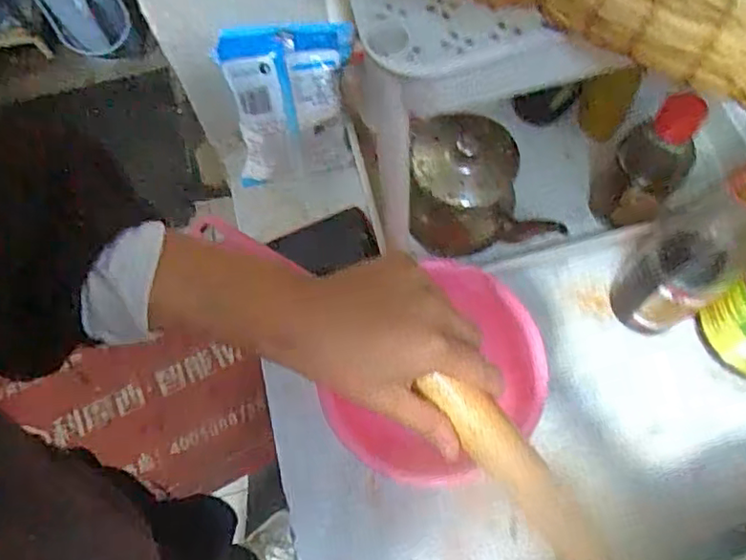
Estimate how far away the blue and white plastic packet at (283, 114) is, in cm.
52.8
